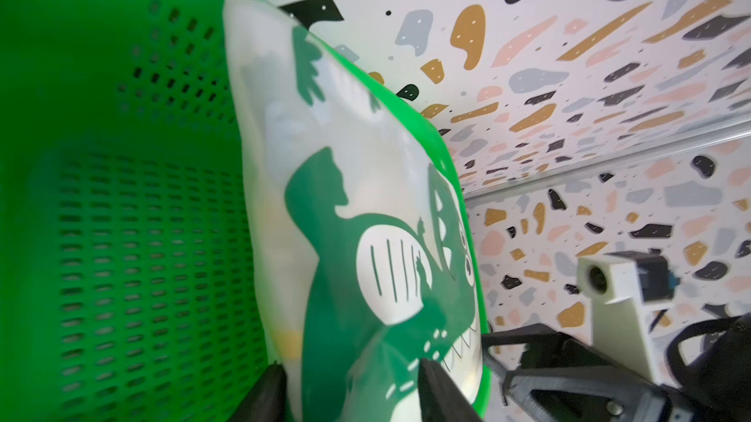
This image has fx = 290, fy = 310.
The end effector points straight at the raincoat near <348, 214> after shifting 0.00 meters left and 0.05 meters up.
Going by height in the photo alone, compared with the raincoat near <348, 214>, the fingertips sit lower.
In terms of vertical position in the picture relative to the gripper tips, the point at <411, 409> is further down.
